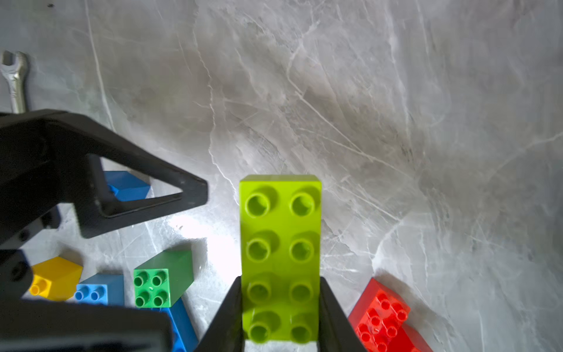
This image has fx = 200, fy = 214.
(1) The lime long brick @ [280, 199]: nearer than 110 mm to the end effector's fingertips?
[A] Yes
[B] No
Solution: [A] Yes
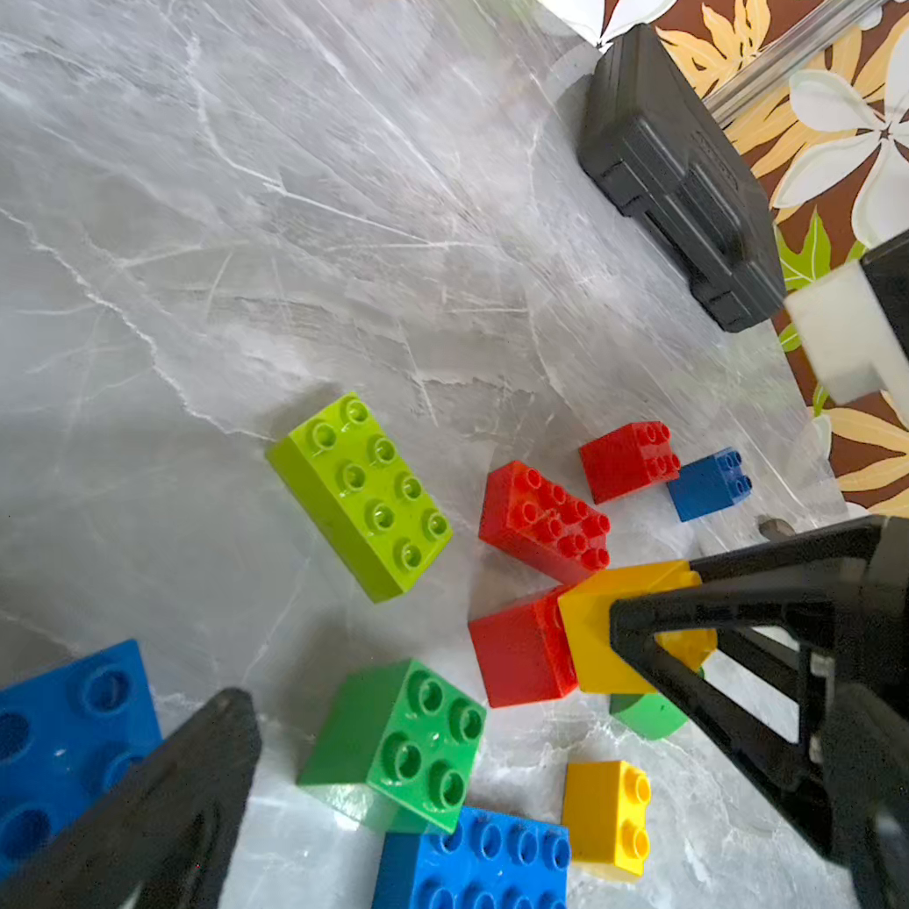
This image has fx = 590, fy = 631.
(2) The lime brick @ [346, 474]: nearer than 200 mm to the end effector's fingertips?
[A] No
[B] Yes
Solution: [B] Yes
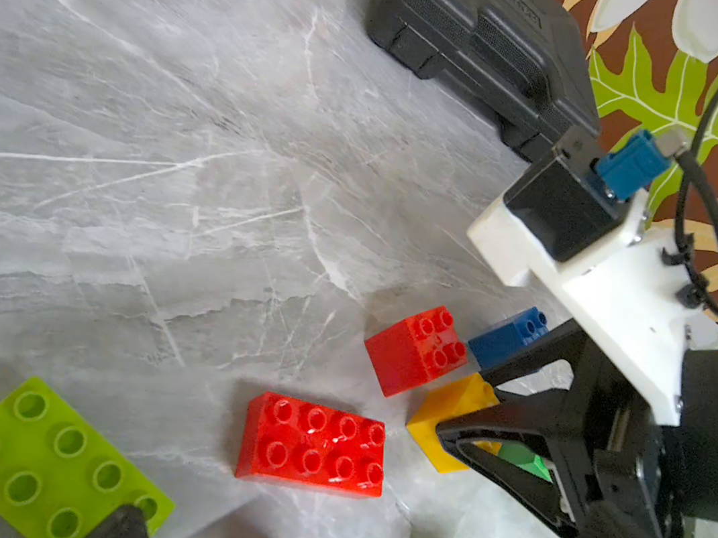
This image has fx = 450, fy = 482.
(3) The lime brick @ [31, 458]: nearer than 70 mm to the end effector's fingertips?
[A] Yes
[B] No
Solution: [B] No
